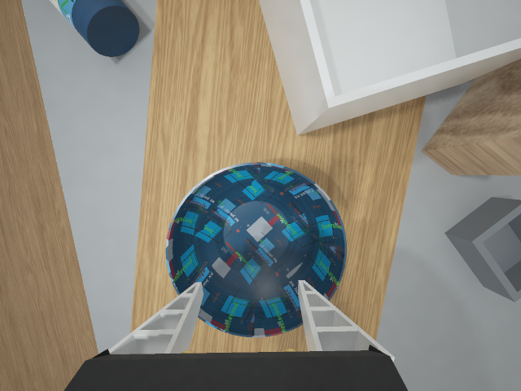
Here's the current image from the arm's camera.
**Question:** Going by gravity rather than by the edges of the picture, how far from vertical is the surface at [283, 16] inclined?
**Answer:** 0°

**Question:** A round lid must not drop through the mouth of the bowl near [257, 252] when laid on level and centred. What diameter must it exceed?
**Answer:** 0.13m

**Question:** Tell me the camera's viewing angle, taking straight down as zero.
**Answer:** 6°

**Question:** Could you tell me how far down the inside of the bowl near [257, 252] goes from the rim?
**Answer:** 0.05m

